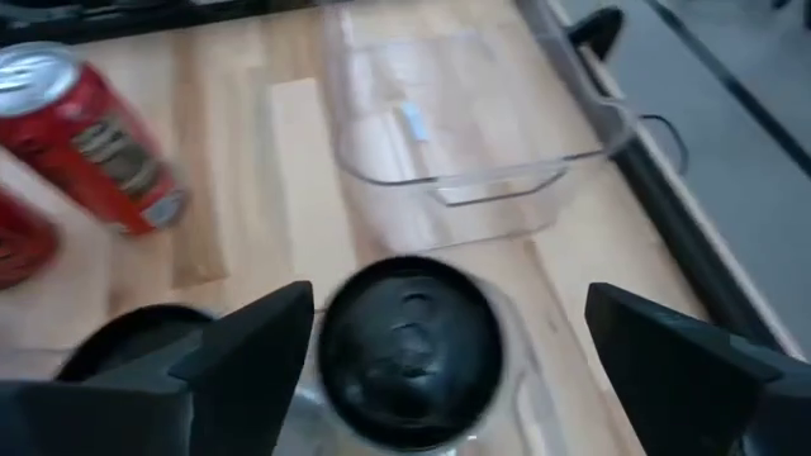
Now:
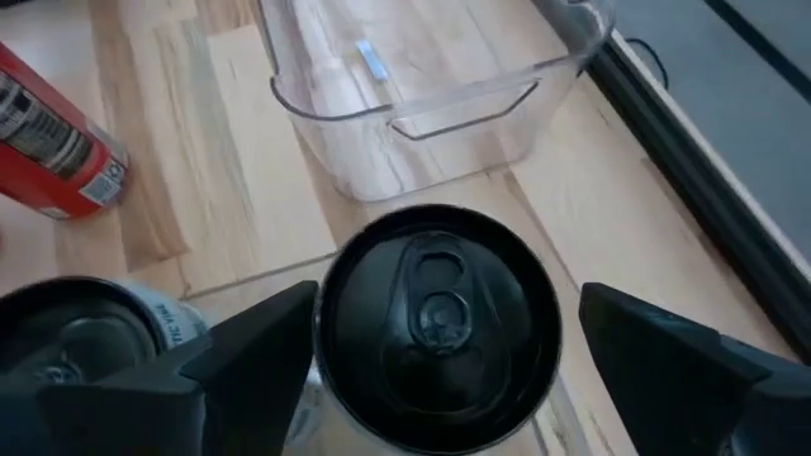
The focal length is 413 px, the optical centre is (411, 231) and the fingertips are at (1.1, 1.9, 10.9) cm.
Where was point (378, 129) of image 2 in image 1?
[419, 195]
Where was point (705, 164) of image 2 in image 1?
[712, 254]
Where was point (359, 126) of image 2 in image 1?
[403, 191]
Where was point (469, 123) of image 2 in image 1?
[499, 197]
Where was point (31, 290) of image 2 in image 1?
[132, 313]
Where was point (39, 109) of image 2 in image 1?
[128, 141]
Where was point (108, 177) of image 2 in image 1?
[168, 203]
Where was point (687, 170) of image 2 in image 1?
[695, 258]
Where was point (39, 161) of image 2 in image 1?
[118, 183]
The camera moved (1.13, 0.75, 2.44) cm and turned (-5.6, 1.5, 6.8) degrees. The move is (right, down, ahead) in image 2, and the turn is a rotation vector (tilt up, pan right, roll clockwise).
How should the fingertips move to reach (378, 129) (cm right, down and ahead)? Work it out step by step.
Same point in image 1: (419, 195)
Lens distortion: small
Corrected for the turn = (419, 195) rotated by (5.6, -1.5, -6.8) degrees = (401, 154)
Shift in y = 154 - 129 = 25 px
Pixels from centre = 154 - 231 = -77 px
Depth = (focal length · move down - pixels from centre · move ahead) / shift = (413 · 0.75 - (-77) · 2.44) / 25 = (309.75 - (-187.88)) / 25 = 497.63 / 25 = 19.9 cm
Right of the camera = (x - centre x) · depth / focal length = (378 - 411) · 19.9 / 413 = -1.6 cm
Down from the camera = (y - centre y) · depth / focal length = (129 - 231) · 19.9 / 413 = -4.9 cm
Offset = (right, down, depth) - fingertips = (-1.6, -4.9, 19.9) - (1.1, 1.9, 10.9) = (-2.7, -6.8, 9.0) cm
Between the fingers? no
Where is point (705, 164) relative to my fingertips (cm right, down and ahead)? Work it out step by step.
Same point in image 1: (712, 254)
Lens distortion: small, but the point shifts too little to triangulate reliably
Estimated depth ≈ 26.9 cm
Right of the camera ≈ 19.4 cm
Down from the camera ≈ -4.5 cm
Offset = (right, down, depth) - fingertips = (19.4, -4.5, 26.9) - (1.1, 1.9, 10.9) = (18.3, -6.4, 16.0) cm
Between the fingers? no
